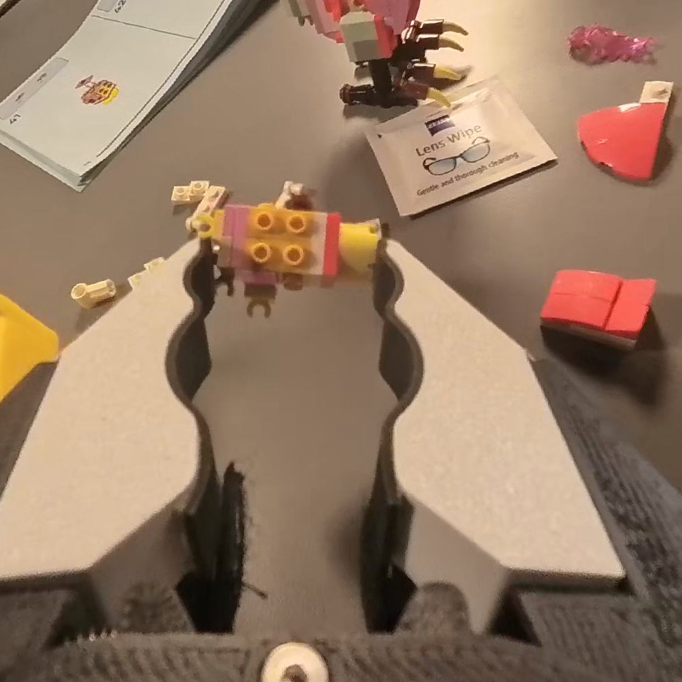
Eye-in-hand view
3D distance between pixel (494, 69) and pixel (528, 321): 0.112 meters.
distance from camera to the white wipe sachet at pixel (455, 150): 0.200 meters.
pixel (214, 178) distance to camera: 0.233 meters.
pixel (609, 562) depth: 0.069 meters.
pixel (494, 69) camera distance: 0.215 meters.
deeper object, pixel (61, 314) vs pixel (320, 544): Pixel (61, 314).
real distance the white wipe sachet at pixel (455, 150) to pixel (214, 178): 0.102 meters.
